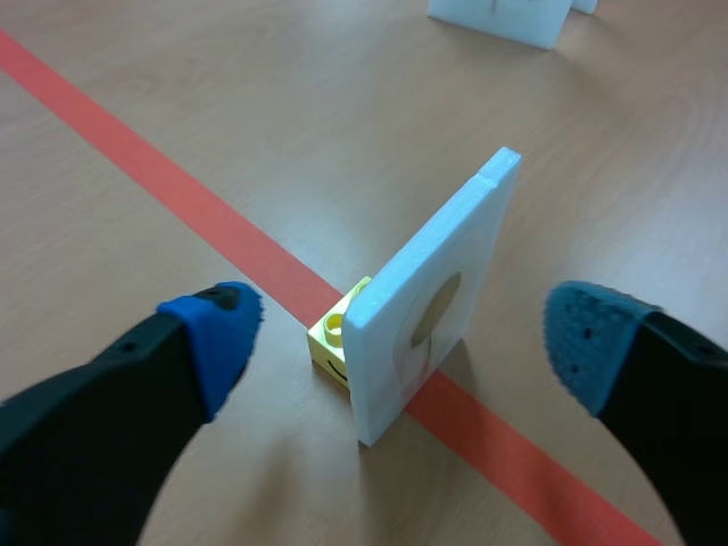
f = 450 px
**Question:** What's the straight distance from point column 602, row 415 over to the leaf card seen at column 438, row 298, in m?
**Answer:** 0.045 m.

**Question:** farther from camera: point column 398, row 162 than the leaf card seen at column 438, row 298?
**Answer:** Yep.

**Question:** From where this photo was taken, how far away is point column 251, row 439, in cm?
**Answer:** 14.7 cm.

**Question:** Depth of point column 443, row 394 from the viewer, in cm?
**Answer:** 15.6 cm.

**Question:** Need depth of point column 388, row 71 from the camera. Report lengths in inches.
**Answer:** 10.4 in.

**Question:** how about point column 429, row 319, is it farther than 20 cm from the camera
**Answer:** Nope.

